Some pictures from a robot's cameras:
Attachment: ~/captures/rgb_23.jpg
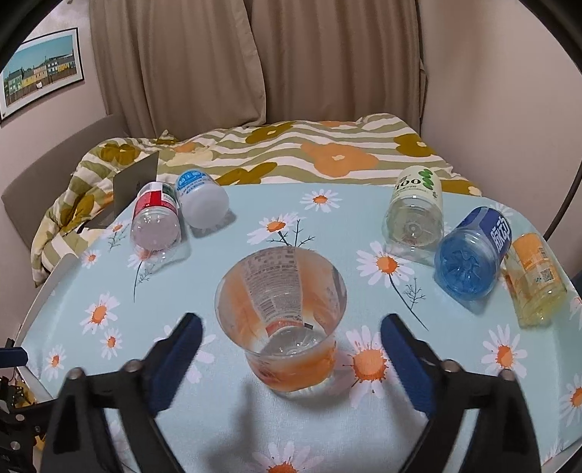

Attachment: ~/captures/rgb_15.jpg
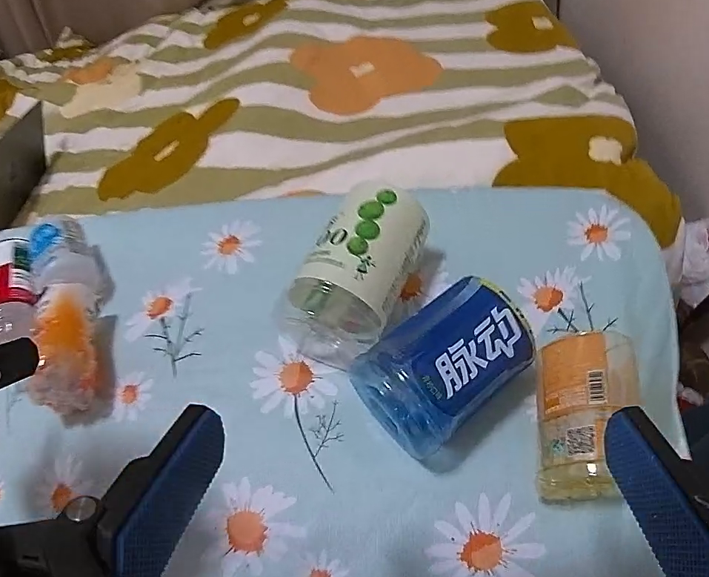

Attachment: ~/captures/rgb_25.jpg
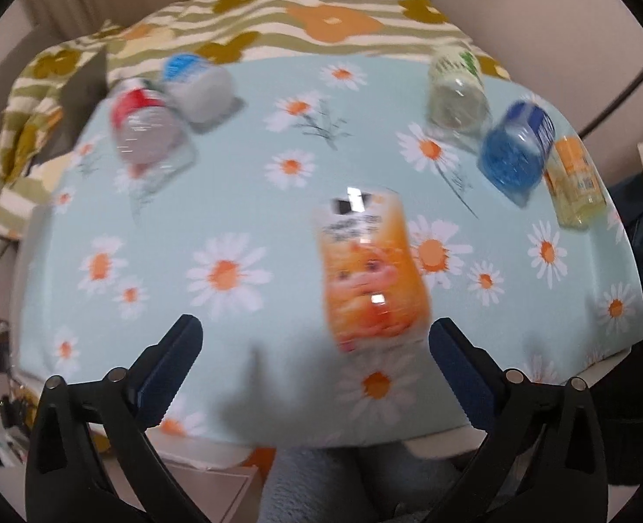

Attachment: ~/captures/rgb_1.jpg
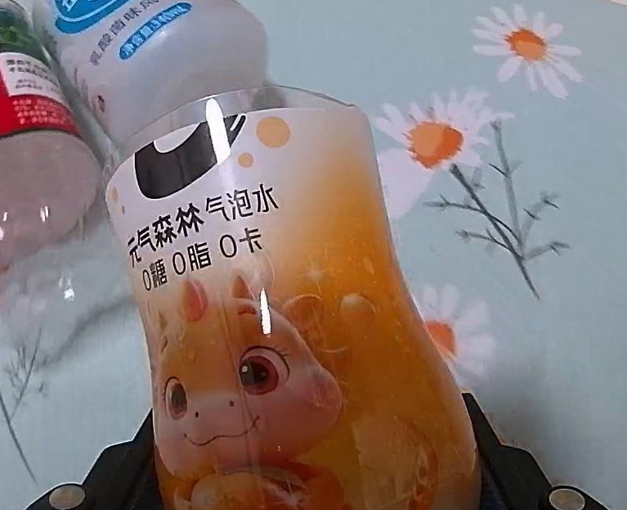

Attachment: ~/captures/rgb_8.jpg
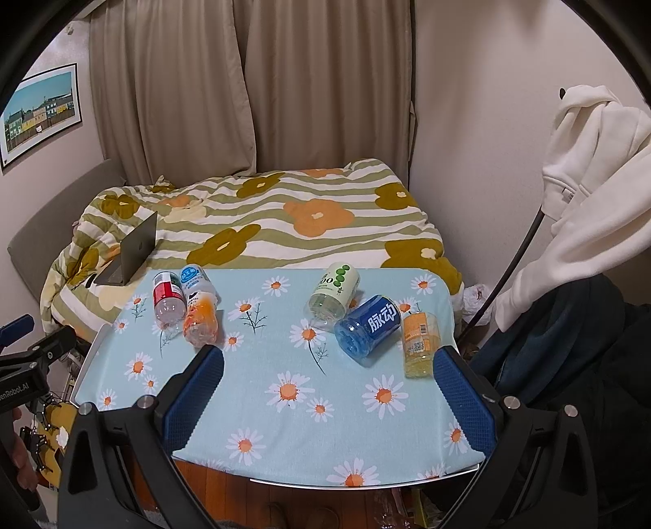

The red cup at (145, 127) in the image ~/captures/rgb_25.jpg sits 0.168 metres from the camera.
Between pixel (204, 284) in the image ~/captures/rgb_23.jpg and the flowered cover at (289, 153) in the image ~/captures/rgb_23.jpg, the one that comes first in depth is pixel (204, 284) in the image ~/captures/rgb_23.jpg.
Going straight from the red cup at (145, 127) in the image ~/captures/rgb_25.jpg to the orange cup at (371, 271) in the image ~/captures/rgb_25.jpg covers 0.210 metres.
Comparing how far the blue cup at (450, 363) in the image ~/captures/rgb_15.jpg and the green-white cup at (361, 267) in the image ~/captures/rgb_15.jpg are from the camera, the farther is the green-white cup.
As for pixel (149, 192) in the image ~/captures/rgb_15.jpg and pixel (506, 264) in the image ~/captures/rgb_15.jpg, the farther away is pixel (149, 192) in the image ~/captures/rgb_15.jpg.
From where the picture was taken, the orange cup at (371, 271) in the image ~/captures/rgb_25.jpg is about 0.131 metres away.
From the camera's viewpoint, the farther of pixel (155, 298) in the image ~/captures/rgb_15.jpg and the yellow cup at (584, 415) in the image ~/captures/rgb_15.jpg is pixel (155, 298) in the image ~/captures/rgb_15.jpg.
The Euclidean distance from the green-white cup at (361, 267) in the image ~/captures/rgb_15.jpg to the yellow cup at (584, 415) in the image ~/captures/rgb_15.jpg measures 0.143 metres.
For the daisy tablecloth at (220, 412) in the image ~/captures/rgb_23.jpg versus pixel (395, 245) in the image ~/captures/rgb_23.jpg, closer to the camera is the daisy tablecloth at (220, 412) in the image ~/captures/rgb_23.jpg.
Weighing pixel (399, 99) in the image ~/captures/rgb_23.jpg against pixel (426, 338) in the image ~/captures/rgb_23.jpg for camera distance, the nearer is pixel (426, 338) in the image ~/captures/rgb_23.jpg.
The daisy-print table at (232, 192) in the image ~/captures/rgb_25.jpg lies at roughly 0.207 metres from the camera.
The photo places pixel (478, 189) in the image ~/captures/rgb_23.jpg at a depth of 0.432 metres.
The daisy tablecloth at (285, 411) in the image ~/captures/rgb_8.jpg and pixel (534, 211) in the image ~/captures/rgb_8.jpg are 0.742 metres apart.
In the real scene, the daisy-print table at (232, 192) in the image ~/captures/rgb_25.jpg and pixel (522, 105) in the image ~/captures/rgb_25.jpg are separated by 0.293 metres, point to point.
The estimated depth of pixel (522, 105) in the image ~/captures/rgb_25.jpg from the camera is 0.178 metres.
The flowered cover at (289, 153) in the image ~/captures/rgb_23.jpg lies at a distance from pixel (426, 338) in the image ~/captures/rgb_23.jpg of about 0.783 metres.
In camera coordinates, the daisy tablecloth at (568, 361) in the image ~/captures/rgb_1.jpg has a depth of 0.156 metres.
